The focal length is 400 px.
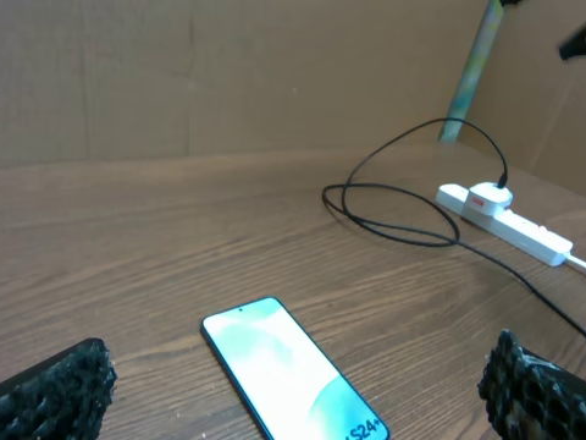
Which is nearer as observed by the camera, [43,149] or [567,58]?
[567,58]

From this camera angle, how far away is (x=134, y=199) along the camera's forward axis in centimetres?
50.3

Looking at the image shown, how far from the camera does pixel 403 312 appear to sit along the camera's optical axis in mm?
395

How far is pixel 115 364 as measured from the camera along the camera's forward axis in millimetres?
291

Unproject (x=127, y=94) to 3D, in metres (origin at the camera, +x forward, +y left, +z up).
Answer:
(0.569, 0.235, 0.178)

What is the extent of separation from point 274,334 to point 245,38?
48.3cm

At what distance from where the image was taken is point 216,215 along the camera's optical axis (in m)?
0.500

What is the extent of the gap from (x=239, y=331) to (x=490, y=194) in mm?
432

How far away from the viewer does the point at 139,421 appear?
0.845 ft

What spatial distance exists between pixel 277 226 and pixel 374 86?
45.7 cm

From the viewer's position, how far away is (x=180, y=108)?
618mm

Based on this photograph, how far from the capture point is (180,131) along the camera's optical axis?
635 mm

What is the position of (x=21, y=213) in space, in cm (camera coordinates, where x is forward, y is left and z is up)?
(43.7, 29.5, 0.7)

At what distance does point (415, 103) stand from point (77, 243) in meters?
0.760

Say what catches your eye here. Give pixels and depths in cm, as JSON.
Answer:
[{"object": "white socket", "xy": [504, 220], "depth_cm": 57.0}, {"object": "phone", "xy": [286, 374], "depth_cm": 29.7}]

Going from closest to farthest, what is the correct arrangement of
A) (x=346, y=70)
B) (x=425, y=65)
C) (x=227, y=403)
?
1. (x=227, y=403)
2. (x=346, y=70)
3. (x=425, y=65)

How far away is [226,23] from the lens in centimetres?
59.8

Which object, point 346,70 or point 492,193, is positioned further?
point 346,70
